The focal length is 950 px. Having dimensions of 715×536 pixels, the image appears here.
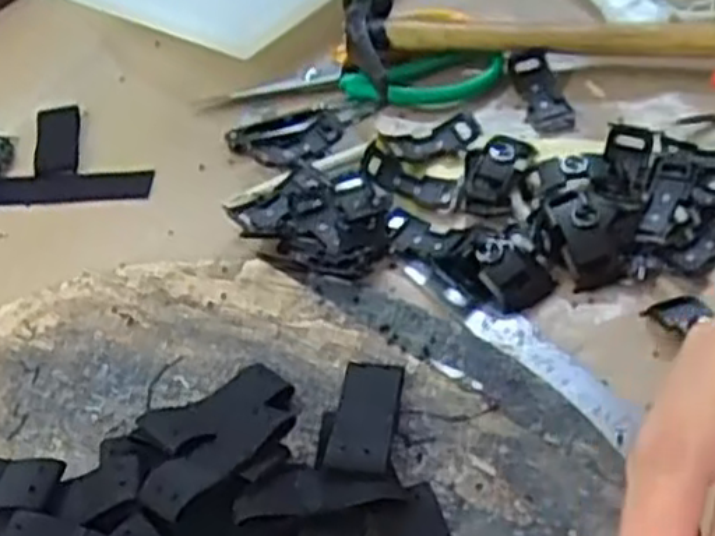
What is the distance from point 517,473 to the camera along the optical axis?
38.9 centimetres

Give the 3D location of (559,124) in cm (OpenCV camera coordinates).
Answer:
(12.2, -8.7, 57.7)

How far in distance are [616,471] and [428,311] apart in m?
0.120

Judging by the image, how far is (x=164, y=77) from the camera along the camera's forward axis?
2.129 ft

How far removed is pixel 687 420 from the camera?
9.29 inches

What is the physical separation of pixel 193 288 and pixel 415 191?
14.2 centimetres

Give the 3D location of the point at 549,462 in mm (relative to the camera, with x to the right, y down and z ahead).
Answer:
(79, 80, 392)

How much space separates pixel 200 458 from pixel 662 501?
201 millimetres

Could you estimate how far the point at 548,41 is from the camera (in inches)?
23.92

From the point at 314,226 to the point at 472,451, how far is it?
0.171 metres

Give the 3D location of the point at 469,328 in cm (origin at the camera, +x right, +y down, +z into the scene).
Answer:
(5.5, 3.0, 46.2)

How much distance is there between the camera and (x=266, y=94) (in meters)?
0.618

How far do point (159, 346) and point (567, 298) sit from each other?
7.95 inches

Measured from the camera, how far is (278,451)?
0.381 metres

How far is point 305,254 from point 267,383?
0.351ft

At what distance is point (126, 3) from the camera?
722 mm

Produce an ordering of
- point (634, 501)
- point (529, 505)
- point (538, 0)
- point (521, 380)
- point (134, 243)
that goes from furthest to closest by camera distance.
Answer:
point (538, 0)
point (134, 243)
point (521, 380)
point (529, 505)
point (634, 501)

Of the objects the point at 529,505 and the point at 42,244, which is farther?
the point at 42,244

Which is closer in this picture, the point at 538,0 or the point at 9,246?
the point at 9,246

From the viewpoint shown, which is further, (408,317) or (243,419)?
(408,317)

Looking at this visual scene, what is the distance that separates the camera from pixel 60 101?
0.626 meters

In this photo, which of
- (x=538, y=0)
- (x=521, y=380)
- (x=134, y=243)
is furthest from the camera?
(x=538, y=0)

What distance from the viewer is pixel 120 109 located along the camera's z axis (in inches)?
24.76
